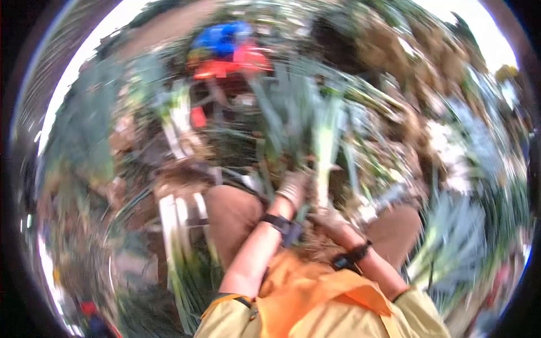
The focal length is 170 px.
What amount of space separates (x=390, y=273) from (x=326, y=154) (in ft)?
1.330

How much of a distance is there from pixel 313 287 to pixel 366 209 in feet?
1.576

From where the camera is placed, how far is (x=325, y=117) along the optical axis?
2.194ft

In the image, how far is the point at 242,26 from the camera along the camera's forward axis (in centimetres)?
77.4

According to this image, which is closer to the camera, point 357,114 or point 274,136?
point 274,136

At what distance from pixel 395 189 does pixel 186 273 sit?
3.455ft

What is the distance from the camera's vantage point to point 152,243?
3.156ft

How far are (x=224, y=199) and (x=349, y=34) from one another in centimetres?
147.2

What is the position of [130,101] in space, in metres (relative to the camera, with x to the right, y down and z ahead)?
(-1.266, -0.628, 0.996)

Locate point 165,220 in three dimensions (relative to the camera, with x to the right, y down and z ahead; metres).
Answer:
(-0.490, 0.205, 0.632)

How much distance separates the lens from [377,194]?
659mm

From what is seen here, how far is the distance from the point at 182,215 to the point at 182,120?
45.6 cm

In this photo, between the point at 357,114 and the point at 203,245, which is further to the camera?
the point at 357,114

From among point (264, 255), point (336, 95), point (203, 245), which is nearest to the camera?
point (264, 255)

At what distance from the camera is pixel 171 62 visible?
1248mm

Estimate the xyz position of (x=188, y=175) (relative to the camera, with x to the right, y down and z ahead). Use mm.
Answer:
(-397, 8, 716)

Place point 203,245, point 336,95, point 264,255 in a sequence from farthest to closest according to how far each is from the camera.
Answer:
1. point 336,95
2. point 203,245
3. point 264,255

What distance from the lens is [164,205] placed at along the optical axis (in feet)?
2.105

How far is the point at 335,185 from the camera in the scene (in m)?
0.666

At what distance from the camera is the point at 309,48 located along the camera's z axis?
43.34 inches

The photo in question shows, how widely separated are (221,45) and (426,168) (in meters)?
1.447

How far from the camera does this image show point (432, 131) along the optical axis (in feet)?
2.687

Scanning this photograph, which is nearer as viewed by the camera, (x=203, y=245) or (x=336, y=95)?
(x=203, y=245)
